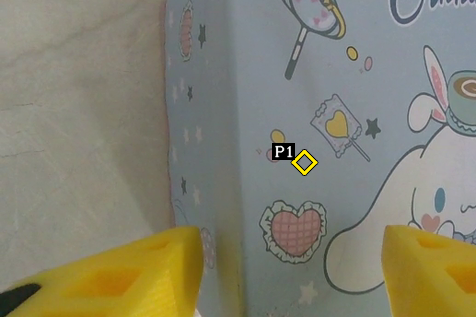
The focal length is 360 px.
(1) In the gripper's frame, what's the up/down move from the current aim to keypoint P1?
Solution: up 0.021 m
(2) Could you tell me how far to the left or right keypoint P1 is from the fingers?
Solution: right 0.003 m
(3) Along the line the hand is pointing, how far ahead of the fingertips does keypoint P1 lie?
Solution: about 0.007 m
